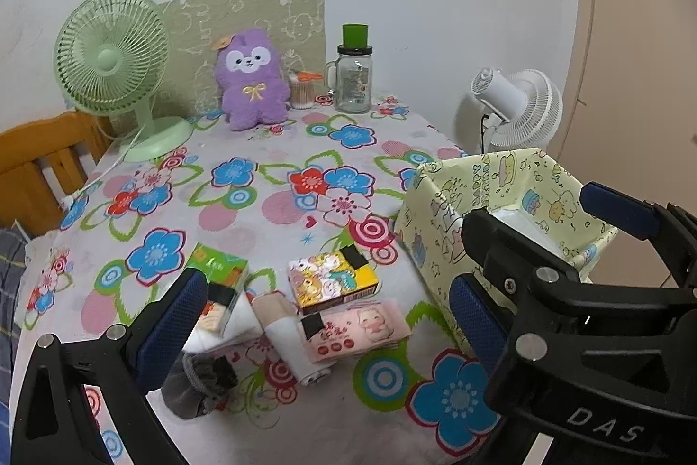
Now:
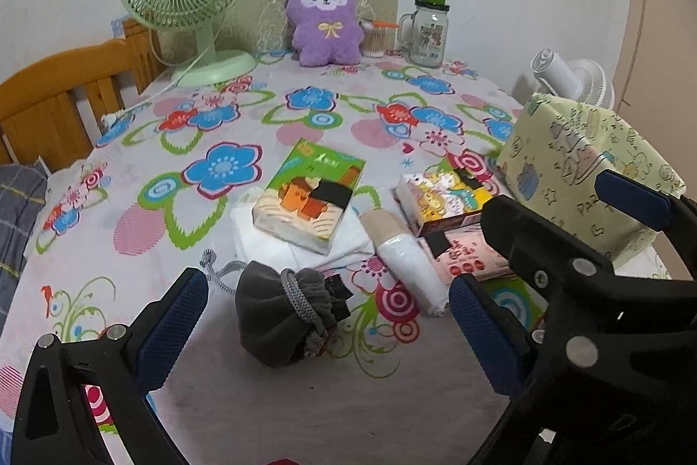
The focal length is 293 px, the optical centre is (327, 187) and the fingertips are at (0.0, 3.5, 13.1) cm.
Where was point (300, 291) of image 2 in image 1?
[193, 370]
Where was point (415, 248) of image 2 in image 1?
[291, 330]
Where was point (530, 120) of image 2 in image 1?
[415, 194]
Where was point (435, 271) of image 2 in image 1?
[304, 351]
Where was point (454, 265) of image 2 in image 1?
[322, 345]
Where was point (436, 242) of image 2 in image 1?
[311, 324]
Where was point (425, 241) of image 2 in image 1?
[301, 324]
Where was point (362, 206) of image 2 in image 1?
[259, 289]
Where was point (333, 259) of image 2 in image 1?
[228, 340]
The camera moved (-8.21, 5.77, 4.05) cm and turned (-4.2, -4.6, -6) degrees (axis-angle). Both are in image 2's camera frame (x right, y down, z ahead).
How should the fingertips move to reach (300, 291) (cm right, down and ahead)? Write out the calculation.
In image 1: (193, 370)
Lens distortion: too large to triangulate
Estimated depth ≈ 14.2 cm
Right of the camera ≈ -1.4 cm
Down from the camera ≈ 5.3 cm
From the fingertips = (right, down, depth) − fingertips = (-1.4, 5.3, 14.2) − (0.0, 3.5, 13.1) = (-1.4, 1.8, 1.1) cm
Between the fingers? no
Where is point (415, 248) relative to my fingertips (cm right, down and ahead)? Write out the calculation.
In image 1: (291, 330)
Lens distortion: too large to triangulate
Estimated depth ≈ 18.8 cm
Right of the camera ≈ 6.0 cm
Down from the camera ≈ 4.1 cm
From the fingertips = (right, down, depth) − fingertips = (6.0, 4.1, 18.8) − (0.0, 3.5, 13.1) = (6.0, 0.6, 5.7) cm
Between the fingers? no
